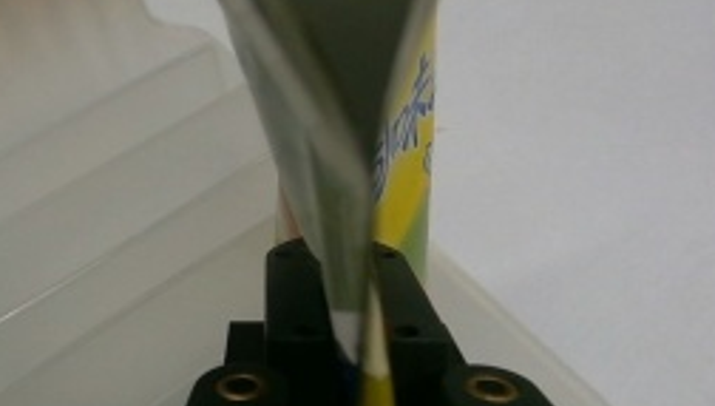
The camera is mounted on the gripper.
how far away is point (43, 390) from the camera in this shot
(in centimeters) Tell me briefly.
In camera coordinates, point (43, 390) has a depth of 20.0 cm.
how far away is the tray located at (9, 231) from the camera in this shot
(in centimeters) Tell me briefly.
In camera coordinates, the tray located at (9, 231) has a depth of 22.9 cm.
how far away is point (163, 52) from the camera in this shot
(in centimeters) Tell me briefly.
In camera coordinates, point (163, 52) has a depth of 24.6 cm.
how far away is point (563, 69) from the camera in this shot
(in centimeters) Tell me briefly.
In camera coordinates, point (563, 69) has a depth of 31.2 cm.
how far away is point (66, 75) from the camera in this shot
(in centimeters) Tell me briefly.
In camera coordinates, point (66, 75) has a depth of 21.9 cm.
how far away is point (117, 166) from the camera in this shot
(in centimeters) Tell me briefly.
In camera coordinates, point (117, 166) has a depth of 25.7 cm.
